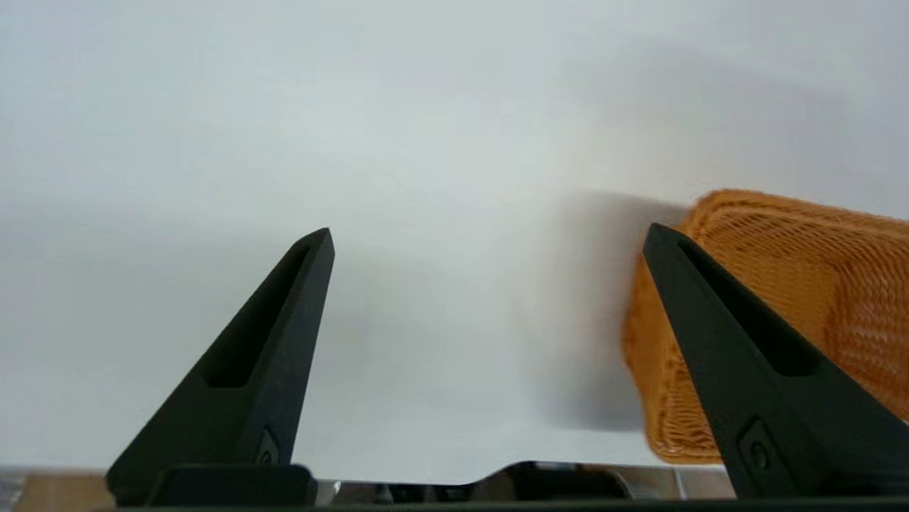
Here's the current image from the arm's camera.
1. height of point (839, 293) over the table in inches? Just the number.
0.7
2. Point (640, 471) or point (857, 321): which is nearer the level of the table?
point (640, 471)
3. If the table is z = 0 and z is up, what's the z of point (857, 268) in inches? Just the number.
1.4
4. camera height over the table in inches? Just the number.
13.3
